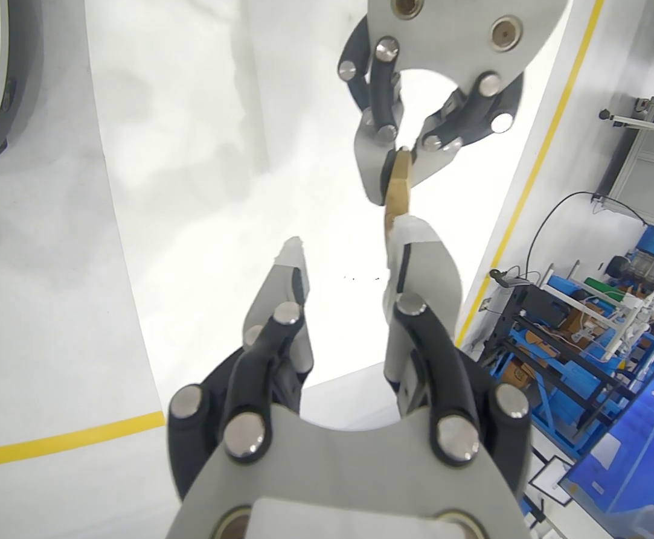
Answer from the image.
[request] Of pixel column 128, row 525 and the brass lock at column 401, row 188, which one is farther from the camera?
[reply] pixel column 128, row 525
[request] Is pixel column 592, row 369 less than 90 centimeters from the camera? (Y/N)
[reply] N
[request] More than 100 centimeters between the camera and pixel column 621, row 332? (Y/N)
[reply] Y
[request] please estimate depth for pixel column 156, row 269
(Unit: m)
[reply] 0.313 meters
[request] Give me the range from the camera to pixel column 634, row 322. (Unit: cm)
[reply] 212.3 centimeters
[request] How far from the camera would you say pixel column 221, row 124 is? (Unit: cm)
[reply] 26.0 centimeters
